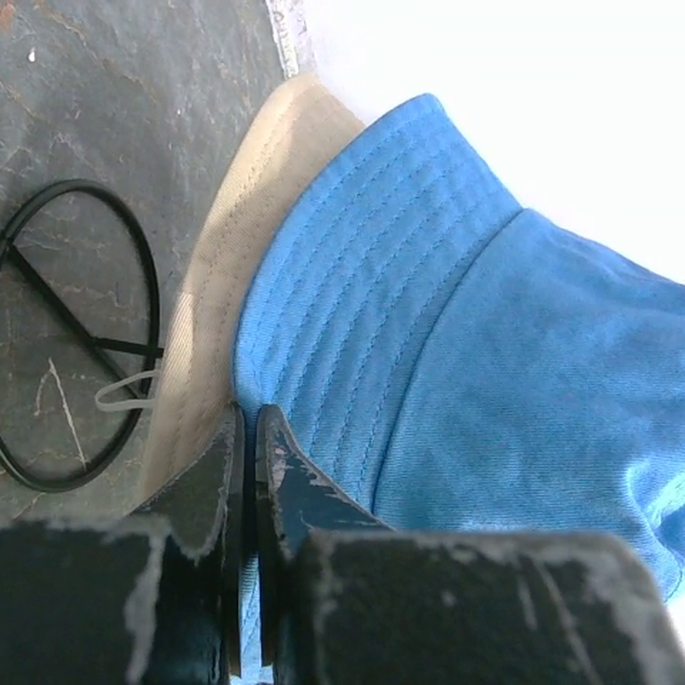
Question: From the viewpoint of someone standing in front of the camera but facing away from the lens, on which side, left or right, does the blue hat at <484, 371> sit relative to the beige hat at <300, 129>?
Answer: Right.

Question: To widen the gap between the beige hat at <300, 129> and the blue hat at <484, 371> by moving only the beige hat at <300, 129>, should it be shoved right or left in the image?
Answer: Left.

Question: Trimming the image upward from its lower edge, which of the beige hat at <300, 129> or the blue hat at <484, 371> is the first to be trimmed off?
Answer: The blue hat.

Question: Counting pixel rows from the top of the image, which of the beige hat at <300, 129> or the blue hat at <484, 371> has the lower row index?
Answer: The beige hat.

